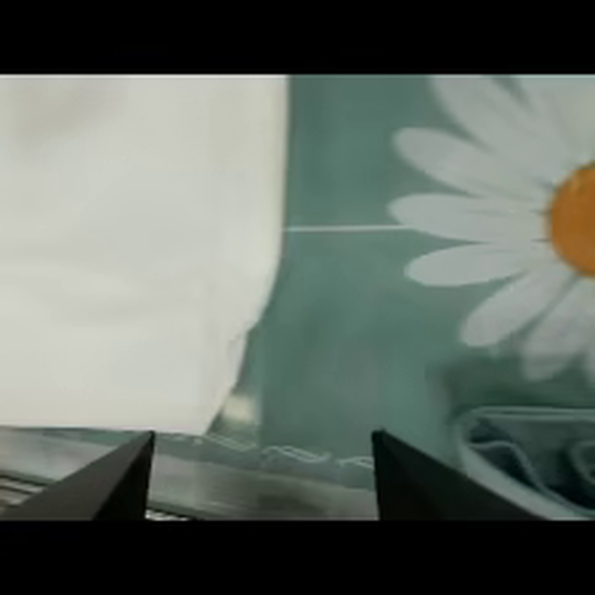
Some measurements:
lens-to-point at <51, 168> distance (millimeters): 227
measured depth of the point at <41, 447> (millimeters): 409
the point at <221, 391> depth estimate (millimeters): 294
distance from the point at <41, 447> to the point at <139, 240> (millimeters): 228
camera range to the point at <551, 229> (millimeters): 182
